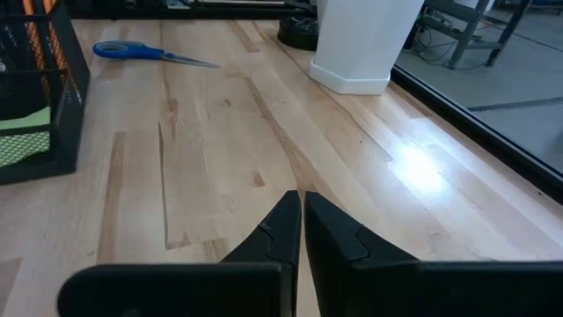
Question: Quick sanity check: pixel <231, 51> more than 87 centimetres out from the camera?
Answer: no

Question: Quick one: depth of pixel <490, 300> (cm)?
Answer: 3.7 centimetres, roughly.

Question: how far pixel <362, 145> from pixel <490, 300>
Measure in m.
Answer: ~0.288 metres

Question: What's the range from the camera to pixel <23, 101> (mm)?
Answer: Estimated at 263 millimetres.

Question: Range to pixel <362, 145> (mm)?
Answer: 316 millimetres.

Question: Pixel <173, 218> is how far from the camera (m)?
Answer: The depth is 0.219 metres.

